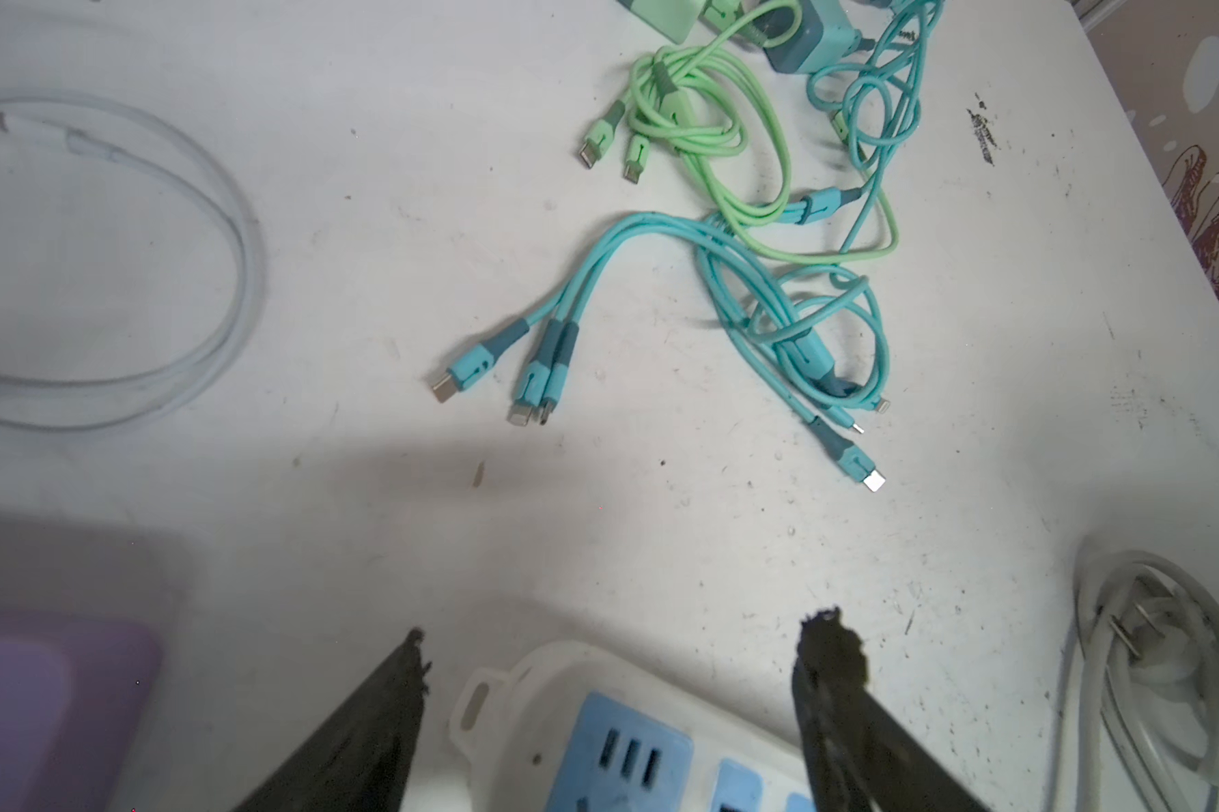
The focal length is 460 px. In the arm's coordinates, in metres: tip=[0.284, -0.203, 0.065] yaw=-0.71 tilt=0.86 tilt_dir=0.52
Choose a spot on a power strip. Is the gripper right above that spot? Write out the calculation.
Power strip: pixel (582, 740)
Where the gripper would land: (536, 634)
Offset right in the image ≈ 0.005 m
Offset up in the image ≈ -0.020 m
Image right, in the arm's axes = (cos(yaw), sin(yaw)) = (cos(-0.71), sin(-0.71)) = (0.758, -0.652)
Image up, in the arm's axes = (-sin(yaw), cos(yaw)) = (0.652, 0.758)
Move = offset right × image right + offset up × image up = 0.005 × (0.758, -0.652) + (-0.020) × (0.652, 0.758) = (-0.009, -0.018) m
Goal = tip + move = (0.284, -0.203) + (-0.009, -0.018) = (0.275, -0.221) m
Distance to move = √((-0.009)² + (-0.018)²) = 0.02012 m
Lined up (within 0.02 m)? 0.02012 ≥ 0.02, so no
